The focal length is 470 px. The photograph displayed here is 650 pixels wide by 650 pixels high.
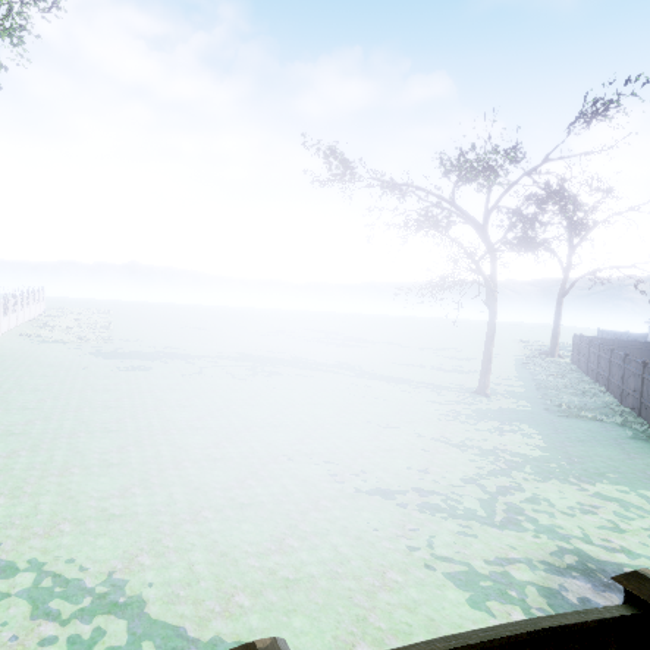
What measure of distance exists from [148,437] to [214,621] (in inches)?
294

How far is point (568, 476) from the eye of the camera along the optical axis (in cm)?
1381

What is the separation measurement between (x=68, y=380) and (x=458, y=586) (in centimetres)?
1657

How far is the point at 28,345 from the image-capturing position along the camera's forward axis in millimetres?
26197

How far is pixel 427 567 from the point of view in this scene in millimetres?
8459

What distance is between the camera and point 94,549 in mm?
7571

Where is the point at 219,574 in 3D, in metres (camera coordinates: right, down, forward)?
(-1.68, 3.86, 7.42)

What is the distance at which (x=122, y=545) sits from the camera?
25.6 ft

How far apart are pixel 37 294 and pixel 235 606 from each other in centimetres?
4567

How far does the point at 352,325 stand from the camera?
68507mm

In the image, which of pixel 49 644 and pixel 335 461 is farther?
pixel 335 461

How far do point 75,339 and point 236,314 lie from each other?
4022cm

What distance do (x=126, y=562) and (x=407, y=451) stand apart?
888 cm

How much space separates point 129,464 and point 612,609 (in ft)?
32.8

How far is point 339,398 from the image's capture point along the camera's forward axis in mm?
20270

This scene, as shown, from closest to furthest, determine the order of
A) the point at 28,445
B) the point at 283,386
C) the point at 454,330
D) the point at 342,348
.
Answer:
the point at 28,445, the point at 283,386, the point at 342,348, the point at 454,330

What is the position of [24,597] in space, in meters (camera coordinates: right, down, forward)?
(-4.16, 3.76, 6.27)

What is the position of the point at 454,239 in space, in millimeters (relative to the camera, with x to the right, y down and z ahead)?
(5212, -3556, 20014)

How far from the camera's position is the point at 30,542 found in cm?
750

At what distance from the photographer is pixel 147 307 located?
233 feet

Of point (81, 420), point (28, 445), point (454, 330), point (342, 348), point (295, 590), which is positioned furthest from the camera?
point (454, 330)

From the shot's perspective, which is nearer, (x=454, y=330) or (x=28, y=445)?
(x=28, y=445)

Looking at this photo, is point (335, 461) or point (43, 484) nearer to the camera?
point (43, 484)
